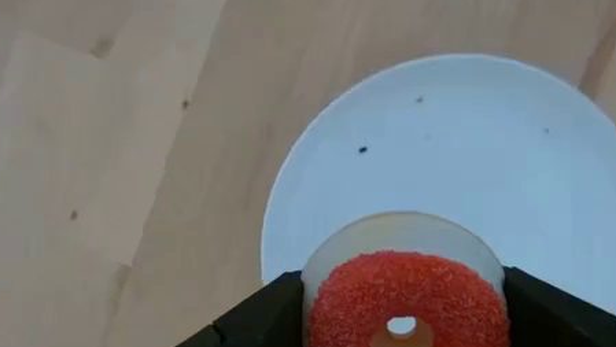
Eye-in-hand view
Does the tiny red-orange donut at pixel <406, 342> fall at a range of less than 150 millimeters from the camera? Yes or no?
Yes
So how far away from us is the round white plate at pixel <461, 157> in this picture? A rough figure will do. Use a full sentence.
The camera sees the round white plate at pixel <461, 157> at a depth of 224 millimeters.
How far into the scene is the spot at pixel <19, 107>, counting from the camera? A rough figure will do. Use a full sentence.
The camera sees the spot at pixel <19, 107> at a depth of 248 millimeters.
